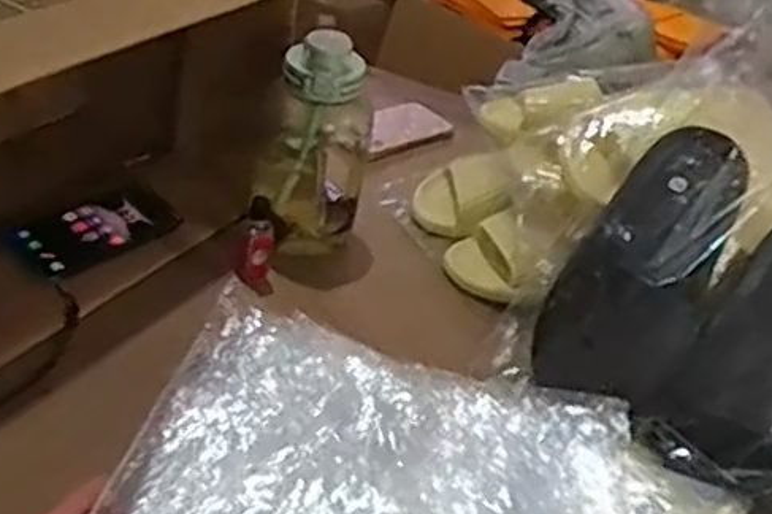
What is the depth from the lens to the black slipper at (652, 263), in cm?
75.8
